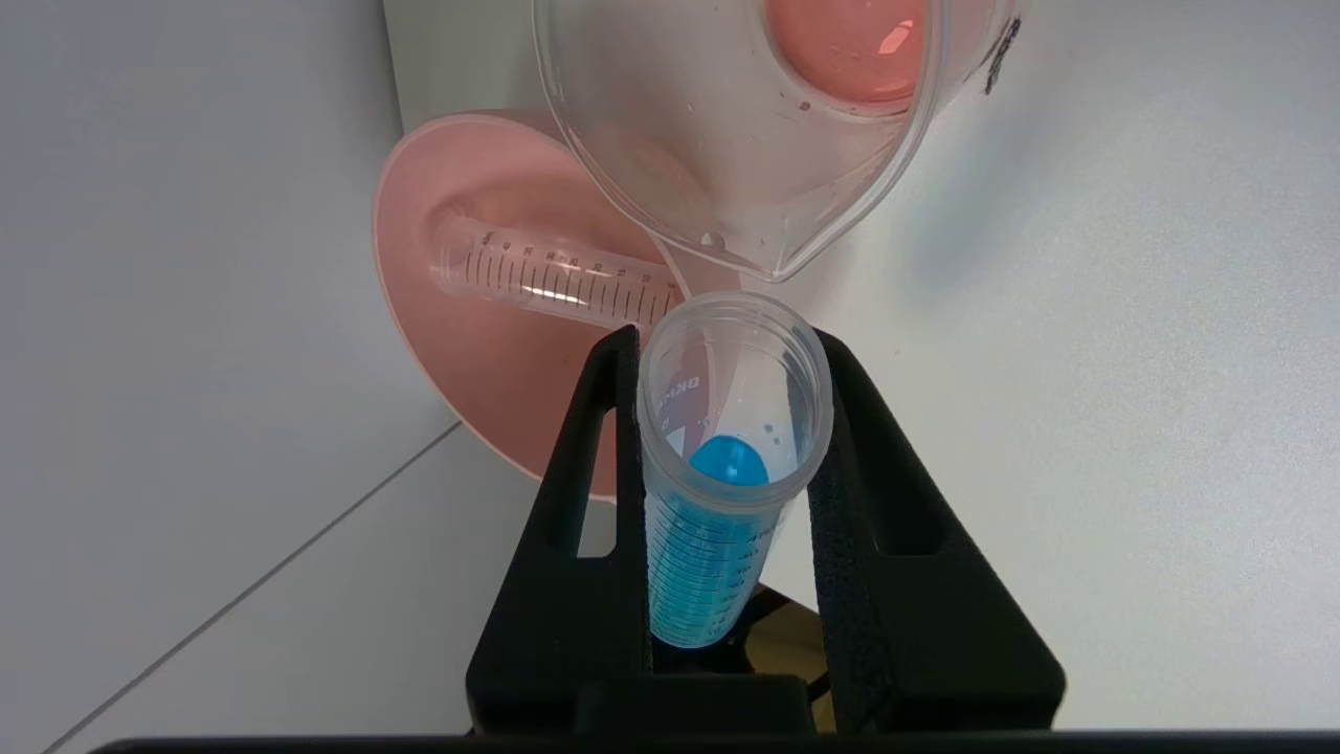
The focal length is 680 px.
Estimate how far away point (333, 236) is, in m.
0.32
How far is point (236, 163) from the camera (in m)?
0.27
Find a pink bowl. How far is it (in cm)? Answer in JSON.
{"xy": [493, 368], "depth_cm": 30.3}
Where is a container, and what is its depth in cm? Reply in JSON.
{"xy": [754, 137], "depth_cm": 23.4}
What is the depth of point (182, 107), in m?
0.24
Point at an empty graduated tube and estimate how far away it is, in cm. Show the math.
Position in the image: (554, 278)
Edge pixels: (548, 313), (565, 240)
Size in the image = sqrt((565 - 548)**2 + (313 - 240)**2) = 75 px
Actual size ~ 2.9 cm
Distance from the camera = focal length * actual size / size in the image = 680 * 2.9 / 75 = 26.3 cm
